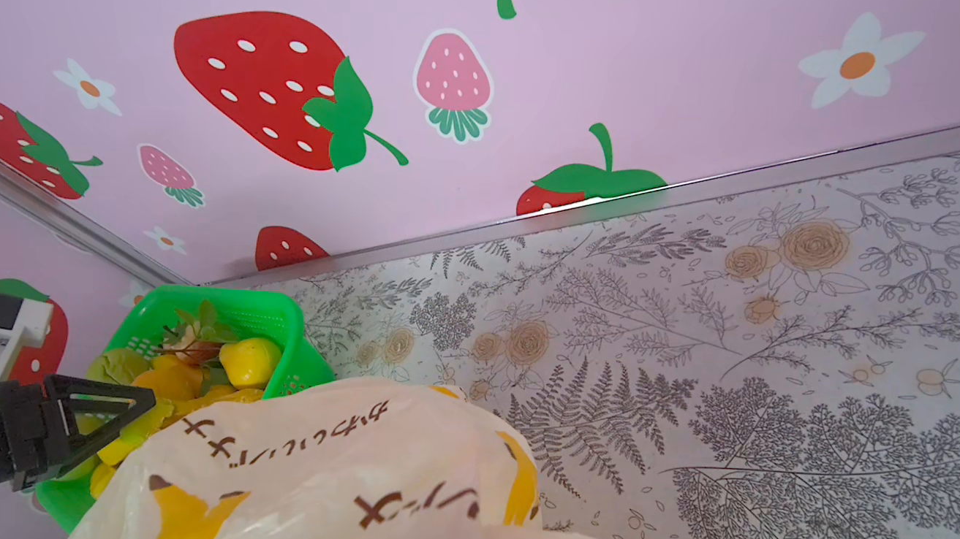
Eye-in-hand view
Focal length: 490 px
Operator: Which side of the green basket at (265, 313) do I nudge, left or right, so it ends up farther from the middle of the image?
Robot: Right.
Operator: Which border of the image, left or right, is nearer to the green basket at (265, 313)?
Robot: Left.
